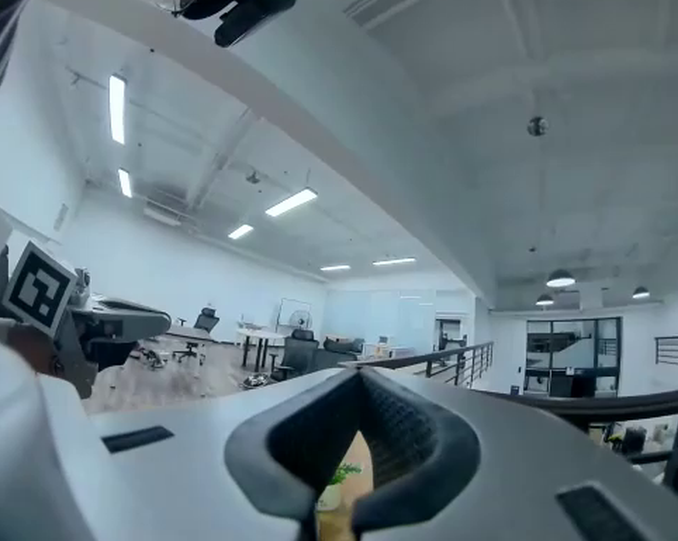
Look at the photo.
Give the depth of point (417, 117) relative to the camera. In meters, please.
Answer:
1.715 meters.
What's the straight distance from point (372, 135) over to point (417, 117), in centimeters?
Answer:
94.0 centimeters.
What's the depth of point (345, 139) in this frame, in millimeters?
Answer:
1076 millimeters.
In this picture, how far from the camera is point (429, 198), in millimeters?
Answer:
1808 millimeters.
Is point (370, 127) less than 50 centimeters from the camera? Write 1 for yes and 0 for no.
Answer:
0
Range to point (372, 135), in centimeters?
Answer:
124.8 centimeters.
